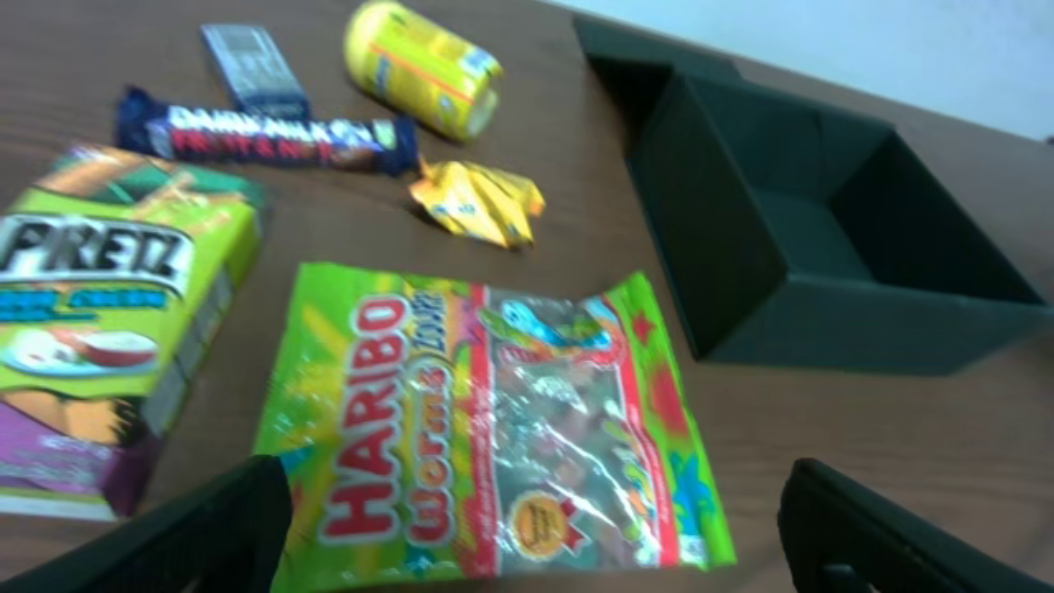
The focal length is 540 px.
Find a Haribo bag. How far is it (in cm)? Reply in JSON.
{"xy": [478, 427], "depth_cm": 21.5}
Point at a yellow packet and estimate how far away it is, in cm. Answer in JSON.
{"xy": [478, 198], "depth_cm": 29.3}
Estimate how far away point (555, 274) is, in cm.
31.3
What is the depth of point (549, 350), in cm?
25.5
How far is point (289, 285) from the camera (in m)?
0.253
